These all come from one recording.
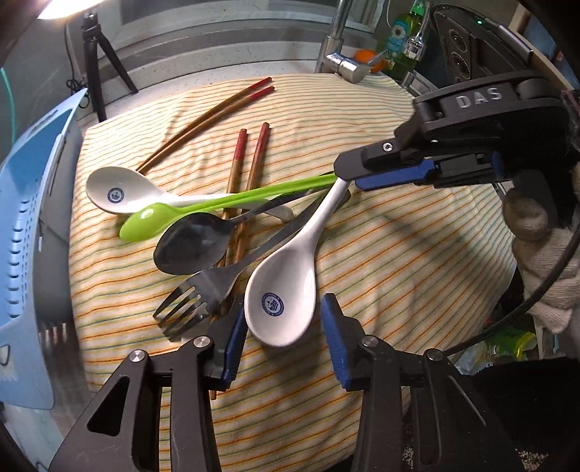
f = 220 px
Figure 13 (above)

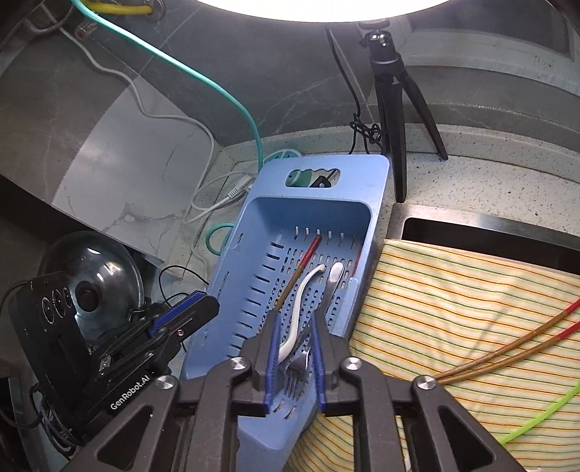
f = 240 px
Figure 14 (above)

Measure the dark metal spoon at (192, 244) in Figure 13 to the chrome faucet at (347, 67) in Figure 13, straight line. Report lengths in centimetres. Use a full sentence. A string stretched from the dark metal spoon at (192, 244) in Figure 13 to the chrome faucet at (347, 67) in Figure 13 would measure 35.0 centimetres.
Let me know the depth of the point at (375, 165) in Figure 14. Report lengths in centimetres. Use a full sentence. The point at (375, 165) in Figure 14 has a depth from the camera of 23.9 centimetres.
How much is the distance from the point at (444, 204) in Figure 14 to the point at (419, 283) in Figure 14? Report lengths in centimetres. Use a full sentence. The point at (419, 283) in Figure 14 lies at a distance from the point at (444, 204) in Figure 14 of about 12.6 centimetres.
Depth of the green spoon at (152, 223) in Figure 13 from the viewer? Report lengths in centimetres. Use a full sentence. Along the camera's viewing axis, the green spoon at (152, 223) in Figure 13 is 12.0 centimetres out.
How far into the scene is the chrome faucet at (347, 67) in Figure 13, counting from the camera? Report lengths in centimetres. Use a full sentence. The distance from the camera to the chrome faucet at (347, 67) in Figure 13 comes out to 26.7 centimetres.
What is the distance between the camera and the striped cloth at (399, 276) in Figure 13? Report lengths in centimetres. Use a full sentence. The picture puts the striped cloth at (399, 276) in Figure 13 at a depth of 15.2 centimetres.
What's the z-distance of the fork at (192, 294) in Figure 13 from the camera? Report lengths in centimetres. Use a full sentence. Judging by eye, the fork at (192, 294) in Figure 13 is 11.9 centimetres from the camera.
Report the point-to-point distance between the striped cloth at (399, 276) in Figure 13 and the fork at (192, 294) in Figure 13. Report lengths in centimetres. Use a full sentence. The striped cloth at (399, 276) in Figure 13 and the fork at (192, 294) in Figure 13 are 14.4 centimetres apart.
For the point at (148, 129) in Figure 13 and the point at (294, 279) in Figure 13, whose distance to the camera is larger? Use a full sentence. Between the point at (294, 279) in Figure 13 and the point at (148, 129) in Figure 13, the one that lies farther from the camera is the point at (148, 129) in Figure 13.
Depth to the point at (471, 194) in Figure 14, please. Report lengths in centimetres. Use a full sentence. The camera sees the point at (471, 194) in Figure 14 at a depth of 24.5 centimetres.
